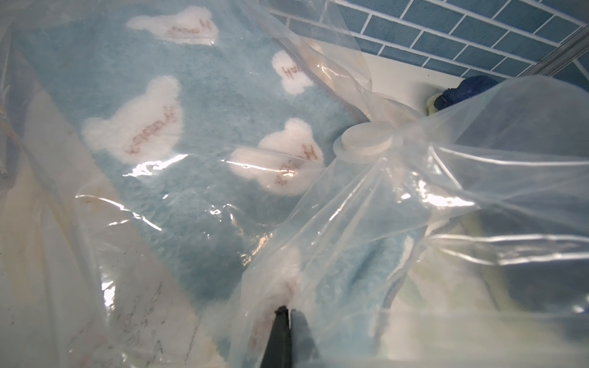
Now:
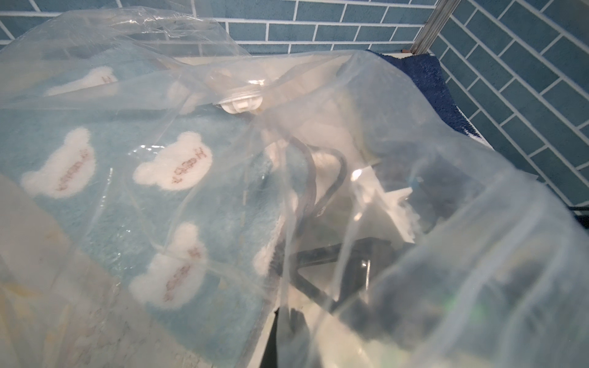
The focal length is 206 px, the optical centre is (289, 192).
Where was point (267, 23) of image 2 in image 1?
[370, 14]
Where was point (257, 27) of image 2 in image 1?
[358, 16]
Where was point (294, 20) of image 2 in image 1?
[401, 19]
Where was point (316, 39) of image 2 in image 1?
[414, 46]
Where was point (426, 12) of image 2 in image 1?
[546, 49]
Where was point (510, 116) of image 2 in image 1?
out of view
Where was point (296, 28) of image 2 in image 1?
[398, 28]
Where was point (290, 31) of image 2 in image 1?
[391, 30]
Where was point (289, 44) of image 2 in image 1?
[383, 45]
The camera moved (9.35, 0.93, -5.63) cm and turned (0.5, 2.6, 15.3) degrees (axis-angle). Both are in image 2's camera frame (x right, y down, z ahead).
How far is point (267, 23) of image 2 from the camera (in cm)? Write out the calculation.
In image 1: (370, 14)
Lens distortion: small, but non-square pixels can throw off triangulation
Depth ≈ 44.1 cm
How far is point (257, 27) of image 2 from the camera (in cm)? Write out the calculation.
In image 1: (358, 16)
Lens distortion: small, but non-square pixels can throw off triangulation
Depth ≈ 44.2 cm
